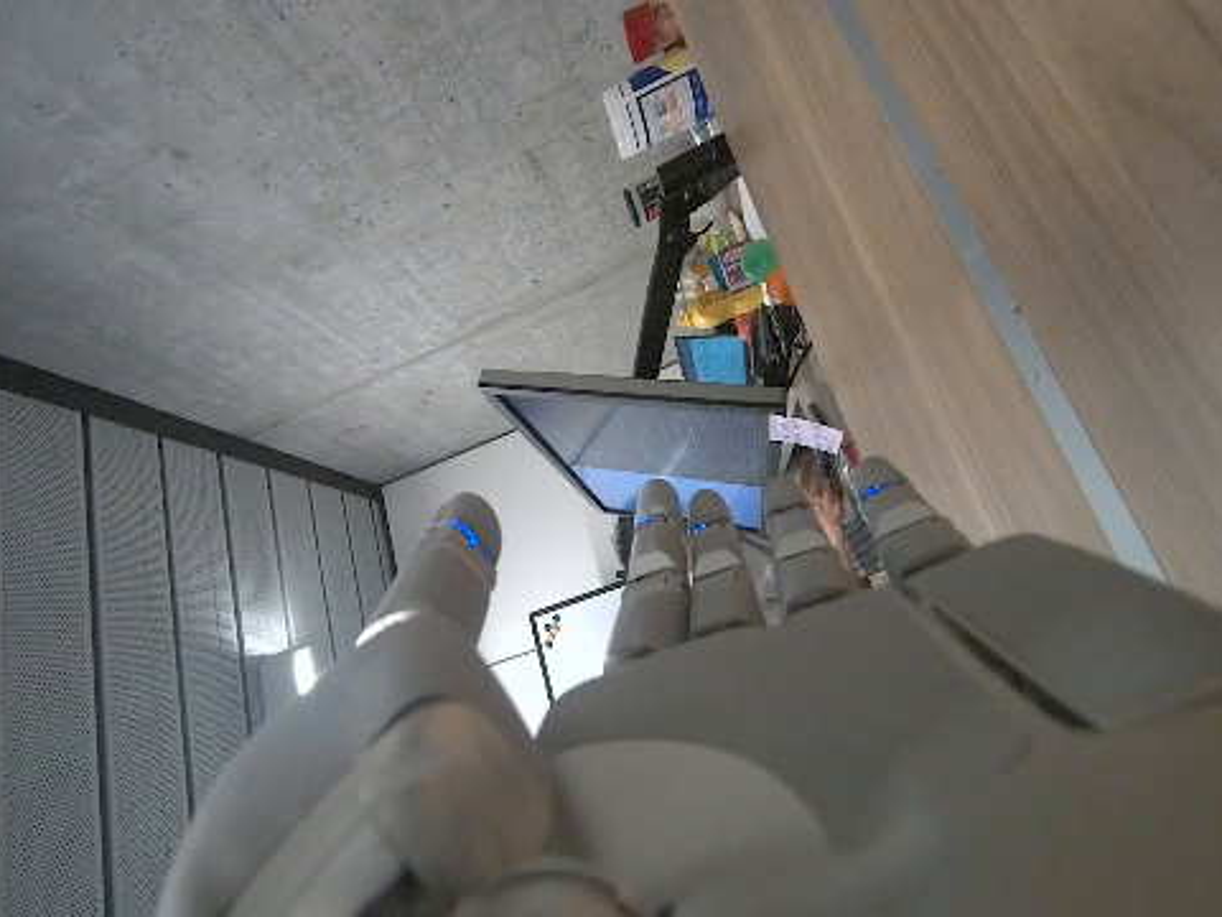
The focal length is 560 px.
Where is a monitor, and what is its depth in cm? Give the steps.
Position in the image: (625, 431)
Edges: (534, 443), (777, 459)
Size in the image = √((777 - 534)² + (459 - 443)²) = 244 px
True size ≈ 34.9 cm
Distance from the camera = focal length × true size / size in the image = 560 × 34.9 / 244 = 80.1 cm
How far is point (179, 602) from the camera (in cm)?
152.5
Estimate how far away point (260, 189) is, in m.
1.126
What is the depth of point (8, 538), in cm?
121.2
